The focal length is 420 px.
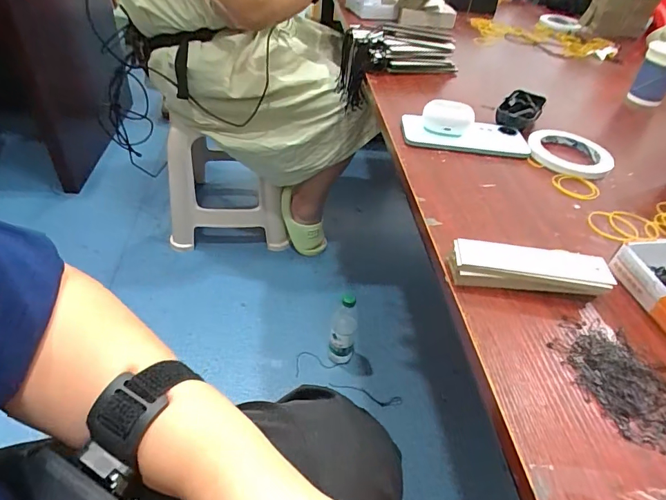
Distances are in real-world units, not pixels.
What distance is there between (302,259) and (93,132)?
3.016 ft

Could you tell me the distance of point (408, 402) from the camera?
107.6 centimetres

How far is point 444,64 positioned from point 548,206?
0.393 meters

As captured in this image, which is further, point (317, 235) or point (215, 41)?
point (317, 235)

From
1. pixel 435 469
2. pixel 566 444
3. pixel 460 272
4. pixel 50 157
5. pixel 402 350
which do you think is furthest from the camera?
pixel 50 157

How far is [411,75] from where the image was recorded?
2.366ft

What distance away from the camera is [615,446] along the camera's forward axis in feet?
0.869

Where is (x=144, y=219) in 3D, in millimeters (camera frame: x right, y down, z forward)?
(-676, -108, 1513)

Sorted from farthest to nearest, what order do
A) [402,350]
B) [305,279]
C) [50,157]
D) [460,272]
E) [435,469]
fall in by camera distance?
[50,157]
[305,279]
[402,350]
[435,469]
[460,272]

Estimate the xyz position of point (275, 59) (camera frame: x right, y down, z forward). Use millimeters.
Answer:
(-142, -469, 1038)

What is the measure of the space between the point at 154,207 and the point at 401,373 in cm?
99.6

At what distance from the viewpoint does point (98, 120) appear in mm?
1507

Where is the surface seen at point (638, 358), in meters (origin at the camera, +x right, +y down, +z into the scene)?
(0.229, 0.081, 0.317)

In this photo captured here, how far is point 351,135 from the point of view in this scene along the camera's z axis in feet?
3.409

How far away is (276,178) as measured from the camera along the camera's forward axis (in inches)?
45.38

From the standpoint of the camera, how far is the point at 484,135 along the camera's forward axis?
56.8cm

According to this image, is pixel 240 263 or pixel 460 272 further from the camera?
pixel 240 263

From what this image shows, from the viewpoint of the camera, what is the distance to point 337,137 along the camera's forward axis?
1.035 metres

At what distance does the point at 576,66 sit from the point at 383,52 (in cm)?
53.7

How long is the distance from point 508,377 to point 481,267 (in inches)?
3.55

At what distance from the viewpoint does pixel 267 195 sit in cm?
126.5

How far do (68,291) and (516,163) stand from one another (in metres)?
0.500

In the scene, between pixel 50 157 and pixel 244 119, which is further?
pixel 50 157
